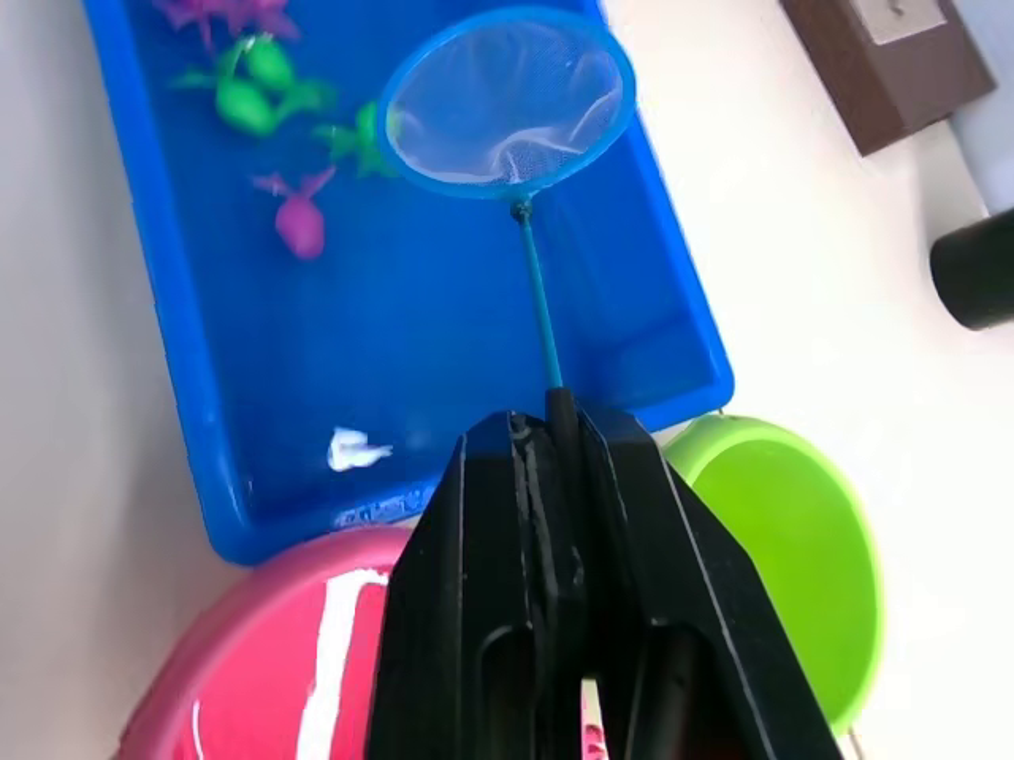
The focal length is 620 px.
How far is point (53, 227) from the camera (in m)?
0.208
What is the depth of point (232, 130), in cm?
23.6
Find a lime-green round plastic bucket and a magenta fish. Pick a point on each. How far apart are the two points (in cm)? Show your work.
Lime-green round plastic bucket: pixel (772, 490), depth ≈ 25.2 cm
Magenta fish: pixel (297, 220), depth ≈ 23.0 cm
Gap in the image plane ≈ 21.4 cm
Depth gap = 25.2 - 23.0 = 2.2 cm
Total distance = √(gap in the image plane² + depth gap²) = √(21.4² + 2.2²) = 21.5 cm
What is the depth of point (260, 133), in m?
0.237
